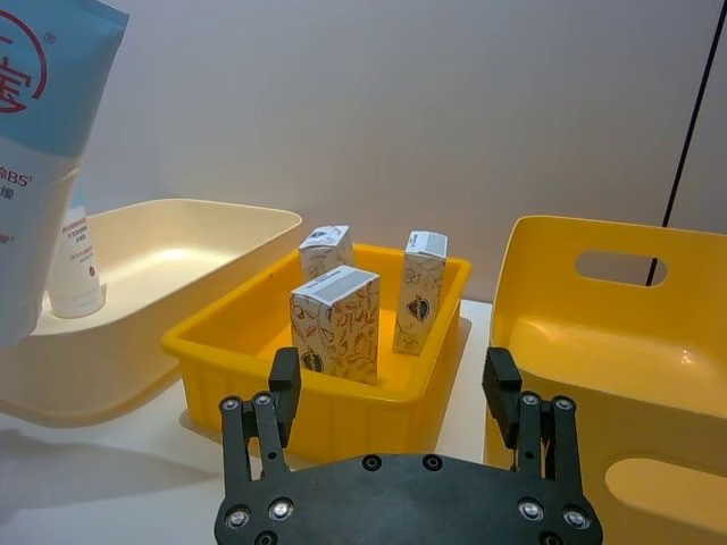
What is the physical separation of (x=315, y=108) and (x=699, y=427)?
18.46 inches

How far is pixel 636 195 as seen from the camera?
1.419ft

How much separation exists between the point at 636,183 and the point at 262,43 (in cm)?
42.9

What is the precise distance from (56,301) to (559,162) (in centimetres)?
53.4

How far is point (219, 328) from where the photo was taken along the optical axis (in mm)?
347

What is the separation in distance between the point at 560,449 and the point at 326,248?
0.27 meters

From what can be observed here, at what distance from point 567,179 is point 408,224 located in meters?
0.18

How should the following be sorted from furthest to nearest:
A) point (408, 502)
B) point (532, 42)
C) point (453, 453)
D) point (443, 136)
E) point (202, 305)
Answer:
1. point (443, 136)
2. point (532, 42)
3. point (202, 305)
4. point (453, 453)
5. point (408, 502)

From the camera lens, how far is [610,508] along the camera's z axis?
20.3 centimetres

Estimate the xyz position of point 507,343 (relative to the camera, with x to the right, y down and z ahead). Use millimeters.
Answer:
(141, 70, 445)

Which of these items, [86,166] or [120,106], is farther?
[86,166]

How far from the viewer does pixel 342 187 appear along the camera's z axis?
1.782 ft

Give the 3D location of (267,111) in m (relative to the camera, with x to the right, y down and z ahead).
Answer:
(-0.119, -0.196, 0.542)

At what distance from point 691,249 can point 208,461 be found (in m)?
0.44

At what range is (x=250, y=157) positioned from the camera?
57.5 cm

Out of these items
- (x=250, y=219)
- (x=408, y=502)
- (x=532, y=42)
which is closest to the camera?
(x=408, y=502)

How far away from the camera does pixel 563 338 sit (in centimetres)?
45.9

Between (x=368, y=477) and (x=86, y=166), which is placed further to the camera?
(x=86, y=166)

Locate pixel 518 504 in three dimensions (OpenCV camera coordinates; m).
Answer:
(0.038, 0.058, 0.111)

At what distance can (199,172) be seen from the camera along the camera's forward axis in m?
0.61

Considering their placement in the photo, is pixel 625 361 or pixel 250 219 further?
pixel 250 219

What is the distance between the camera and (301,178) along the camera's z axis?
1.834 feet

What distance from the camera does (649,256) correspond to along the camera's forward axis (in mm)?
419
